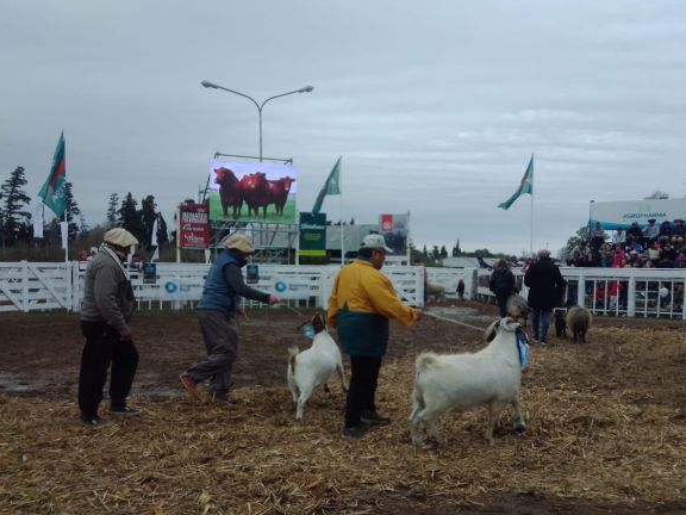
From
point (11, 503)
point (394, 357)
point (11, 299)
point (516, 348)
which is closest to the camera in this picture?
point (11, 503)

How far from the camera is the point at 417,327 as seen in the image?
18.8 meters

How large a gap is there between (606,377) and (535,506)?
5617mm

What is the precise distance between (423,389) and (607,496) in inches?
65.5

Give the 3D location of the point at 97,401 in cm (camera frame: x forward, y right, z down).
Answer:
(694, -239, 139)

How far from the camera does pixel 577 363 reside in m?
11.5

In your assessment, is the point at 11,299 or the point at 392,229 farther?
the point at 392,229

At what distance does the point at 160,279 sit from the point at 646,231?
1923 centimetres

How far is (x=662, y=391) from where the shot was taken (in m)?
8.88

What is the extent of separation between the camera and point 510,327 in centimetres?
679

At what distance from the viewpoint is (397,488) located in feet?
17.3

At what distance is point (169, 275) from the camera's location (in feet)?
78.4

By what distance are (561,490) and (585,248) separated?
27096mm

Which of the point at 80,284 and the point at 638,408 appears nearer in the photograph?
the point at 638,408

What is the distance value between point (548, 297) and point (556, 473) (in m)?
8.65

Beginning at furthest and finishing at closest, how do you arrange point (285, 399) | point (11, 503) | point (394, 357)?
point (394, 357), point (285, 399), point (11, 503)

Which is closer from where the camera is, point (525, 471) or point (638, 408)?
point (525, 471)

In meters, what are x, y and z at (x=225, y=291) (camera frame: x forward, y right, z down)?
(8.06, -1.31, 0.38)

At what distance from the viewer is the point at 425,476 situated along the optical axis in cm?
549

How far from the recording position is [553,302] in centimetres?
1402

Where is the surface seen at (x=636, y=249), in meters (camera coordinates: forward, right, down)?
(28.16, 11.17, -0.28)

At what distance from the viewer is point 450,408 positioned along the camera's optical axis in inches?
246

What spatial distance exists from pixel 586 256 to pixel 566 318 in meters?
14.0
